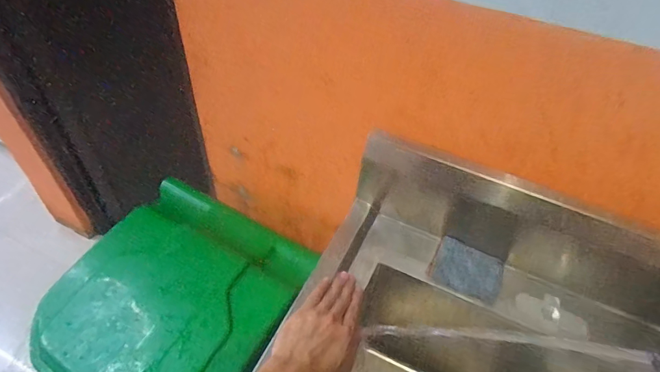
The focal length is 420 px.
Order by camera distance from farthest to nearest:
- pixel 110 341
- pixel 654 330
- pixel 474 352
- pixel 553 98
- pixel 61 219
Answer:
pixel 61 219 > pixel 474 352 > pixel 110 341 > pixel 654 330 > pixel 553 98

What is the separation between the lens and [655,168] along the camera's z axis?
47.7 centimetres

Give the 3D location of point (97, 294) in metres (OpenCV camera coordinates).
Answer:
(-0.380, 0.178, 0.679)

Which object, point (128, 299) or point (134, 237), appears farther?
point (134, 237)

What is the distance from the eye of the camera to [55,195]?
60.14 inches

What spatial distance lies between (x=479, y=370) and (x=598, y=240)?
0.327 m

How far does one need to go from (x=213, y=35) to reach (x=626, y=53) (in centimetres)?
54.1

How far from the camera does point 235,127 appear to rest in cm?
79.5

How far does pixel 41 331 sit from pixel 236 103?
0.475 m

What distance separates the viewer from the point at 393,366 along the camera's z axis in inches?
31.65

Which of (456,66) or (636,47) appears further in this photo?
(456,66)

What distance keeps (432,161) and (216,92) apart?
40.0 centimetres

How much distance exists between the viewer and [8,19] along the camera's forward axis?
105.8 centimetres

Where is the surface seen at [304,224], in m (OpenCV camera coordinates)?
(-0.053, 0.082, 0.881)

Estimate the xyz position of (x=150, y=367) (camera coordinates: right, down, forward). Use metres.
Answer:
(-0.268, 0.271, 0.622)

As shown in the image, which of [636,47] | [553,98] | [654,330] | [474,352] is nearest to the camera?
[636,47]

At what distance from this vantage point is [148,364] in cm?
62.6

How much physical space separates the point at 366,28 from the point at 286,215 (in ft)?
1.512

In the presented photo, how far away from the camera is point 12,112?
124.5 centimetres

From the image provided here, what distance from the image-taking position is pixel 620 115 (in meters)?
0.460

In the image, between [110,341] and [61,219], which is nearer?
[110,341]

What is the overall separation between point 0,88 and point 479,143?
1.291m

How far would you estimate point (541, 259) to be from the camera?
2.057ft
